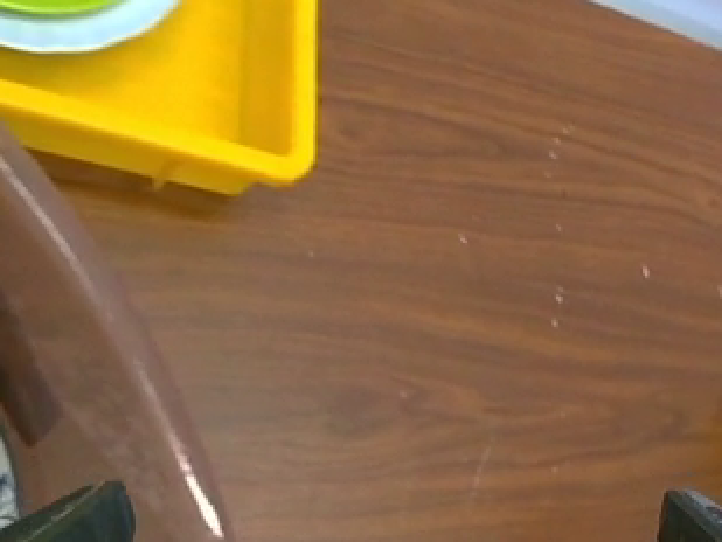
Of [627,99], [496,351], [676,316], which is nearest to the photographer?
[496,351]

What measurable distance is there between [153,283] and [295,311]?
0.08 metres

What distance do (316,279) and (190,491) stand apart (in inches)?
9.64

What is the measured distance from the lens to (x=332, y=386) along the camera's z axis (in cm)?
49.7

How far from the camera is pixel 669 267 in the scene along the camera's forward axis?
675 millimetres

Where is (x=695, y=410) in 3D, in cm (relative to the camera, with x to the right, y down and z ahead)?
(24.4, 10.1, 64.2)

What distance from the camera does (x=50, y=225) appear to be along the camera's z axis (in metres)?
0.28

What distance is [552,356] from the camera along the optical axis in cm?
58.5

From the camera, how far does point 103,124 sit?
1.342 feet

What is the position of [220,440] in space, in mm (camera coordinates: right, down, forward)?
(-69, 85, 456)

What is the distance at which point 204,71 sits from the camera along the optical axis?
51.5cm

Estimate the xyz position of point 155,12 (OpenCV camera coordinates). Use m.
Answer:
(-0.099, -0.125, 0.467)

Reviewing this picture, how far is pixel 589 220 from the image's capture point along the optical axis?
2.114ft

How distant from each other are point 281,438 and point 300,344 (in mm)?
53

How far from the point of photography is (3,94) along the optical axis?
1.287ft

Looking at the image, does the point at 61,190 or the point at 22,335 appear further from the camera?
the point at 61,190

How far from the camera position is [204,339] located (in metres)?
0.47

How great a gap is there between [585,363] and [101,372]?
15.29 inches

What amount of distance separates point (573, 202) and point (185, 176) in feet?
0.96

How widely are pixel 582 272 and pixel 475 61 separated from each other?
161mm

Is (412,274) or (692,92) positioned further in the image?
(692,92)

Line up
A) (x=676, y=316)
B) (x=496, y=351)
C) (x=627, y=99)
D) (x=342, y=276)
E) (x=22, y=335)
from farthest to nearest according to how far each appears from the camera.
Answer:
(x=627, y=99) → (x=676, y=316) → (x=496, y=351) → (x=342, y=276) → (x=22, y=335)

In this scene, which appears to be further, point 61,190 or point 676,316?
point 676,316
